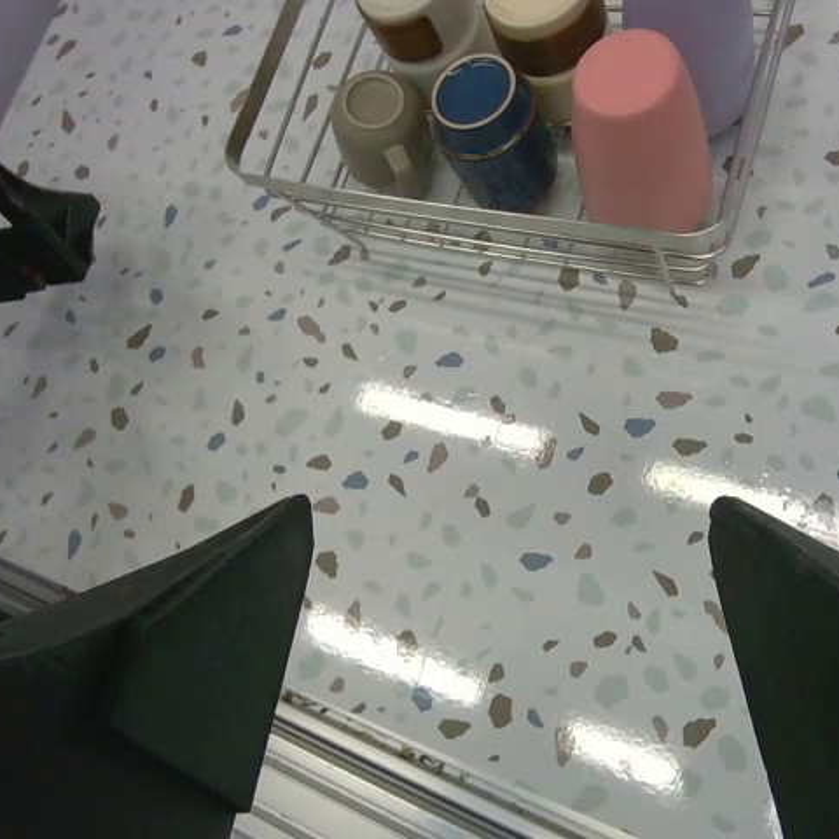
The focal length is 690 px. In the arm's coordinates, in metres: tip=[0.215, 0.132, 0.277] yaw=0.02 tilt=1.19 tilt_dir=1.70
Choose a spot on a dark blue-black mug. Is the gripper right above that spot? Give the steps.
Dark blue-black mug: at (492, 131)
Where the gripper would land: (642, 593)
Error right in the image ~ -0.057 m
Error up in the image ~ 0.245 m
Image right, in the arm's axes = (cos(yaw), sin(yaw)) = (cos(0.02), sin(0.02)) = (1.000, 0.020)
Image up, in the arm's axes = (-sin(yaw), cos(yaw)) = (-0.020, 1.000)
Move = error right * image right + error up * image up = -0.057 * (1.000, 0.020) + 0.245 * (-0.020, 1.000) = (-0.062, 0.244) m
Target = tip + move = (0.215, 0.132) + (-0.062, 0.244) = (0.153, 0.376) m
Length of the move = sqrt((-0.062)**2 + 0.244**2) = 0.252 m
Lined up (within 0.02 m)? 0.252 >= 0.02, so no
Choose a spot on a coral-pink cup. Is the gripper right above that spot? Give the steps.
Coral-pink cup: at (638, 135)
Where the gripper would land: (642, 593)
Error right in the image ~ 0.024 m
Error up in the image ~ 0.208 m
Image right, in the arm's axes = (cos(yaw), sin(yaw)) = (cos(0.02), sin(0.02)) = (1.000, 0.020)
Image up, in the arm's axes = (-sin(yaw), cos(yaw)) = (-0.020, 1.000)
Move = error right * image right + error up * image up = 0.024 * (1.000, 0.020) + 0.208 * (-0.020, 1.000) = (0.020, 0.208) m
Target = tip + move = (0.215, 0.132) + (0.020, 0.208) = (0.235, 0.340) m
Length of the move = sqrt(0.020**2 + 0.208**2) = 0.209 m
Lined up (within 0.02 m)? 0.209 >= 0.02, so no
